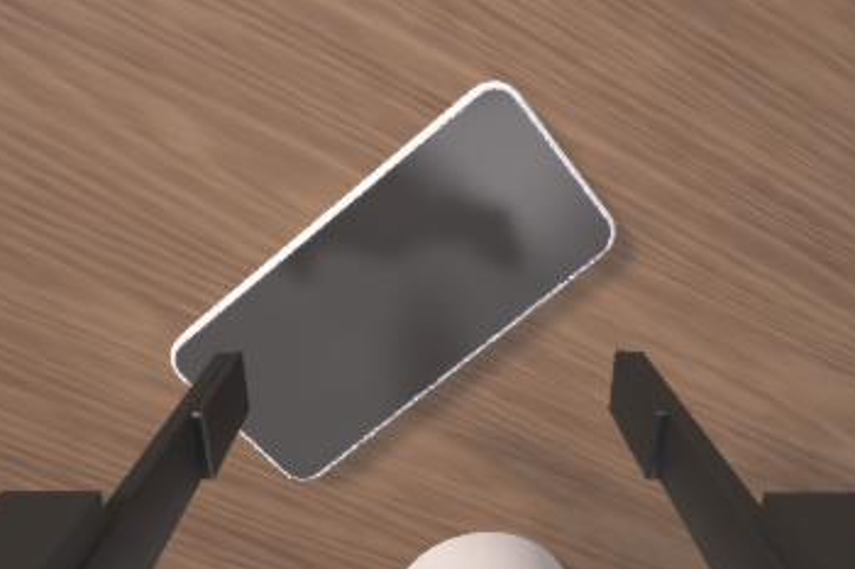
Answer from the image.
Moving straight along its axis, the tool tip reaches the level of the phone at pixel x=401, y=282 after 4.9 cm.
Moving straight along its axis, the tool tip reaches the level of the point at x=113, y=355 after 4.8 cm.
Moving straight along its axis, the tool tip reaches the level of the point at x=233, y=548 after 4.4 cm.
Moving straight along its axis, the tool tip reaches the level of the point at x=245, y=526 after 4.5 cm.
